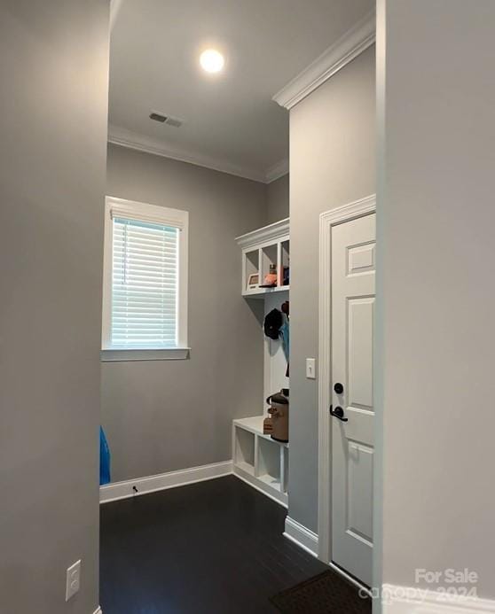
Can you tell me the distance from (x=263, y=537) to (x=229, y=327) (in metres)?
1.90

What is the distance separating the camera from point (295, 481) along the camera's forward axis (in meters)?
2.60

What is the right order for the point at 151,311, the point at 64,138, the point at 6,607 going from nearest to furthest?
1. the point at 6,607
2. the point at 64,138
3. the point at 151,311

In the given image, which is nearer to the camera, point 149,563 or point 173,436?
point 149,563

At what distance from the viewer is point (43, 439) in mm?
1363

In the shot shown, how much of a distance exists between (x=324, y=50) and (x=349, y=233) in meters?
1.15

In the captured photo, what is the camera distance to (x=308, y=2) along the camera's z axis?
193 cm

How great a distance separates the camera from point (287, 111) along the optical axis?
2.87 m

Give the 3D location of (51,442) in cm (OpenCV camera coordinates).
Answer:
(-75, 52, 140)

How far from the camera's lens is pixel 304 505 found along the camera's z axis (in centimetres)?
250

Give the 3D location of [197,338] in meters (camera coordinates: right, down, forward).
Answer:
(-0.49, 0.31, 3.60)

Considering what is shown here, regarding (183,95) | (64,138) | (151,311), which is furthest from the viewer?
(151,311)

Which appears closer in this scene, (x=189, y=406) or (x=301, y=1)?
(x=301, y=1)

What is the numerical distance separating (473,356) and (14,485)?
57.4 inches

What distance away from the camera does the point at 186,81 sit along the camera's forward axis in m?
2.54

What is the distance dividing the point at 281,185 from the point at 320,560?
3.31 m

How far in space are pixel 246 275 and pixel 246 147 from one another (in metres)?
1.26

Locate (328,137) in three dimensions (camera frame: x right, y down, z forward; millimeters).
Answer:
(536, -1119, 2408)

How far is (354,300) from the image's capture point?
2238 mm

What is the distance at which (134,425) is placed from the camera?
10.6 ft

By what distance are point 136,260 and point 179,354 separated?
97 cm

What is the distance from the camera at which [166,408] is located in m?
3.40

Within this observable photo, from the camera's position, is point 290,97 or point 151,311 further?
point 151,311
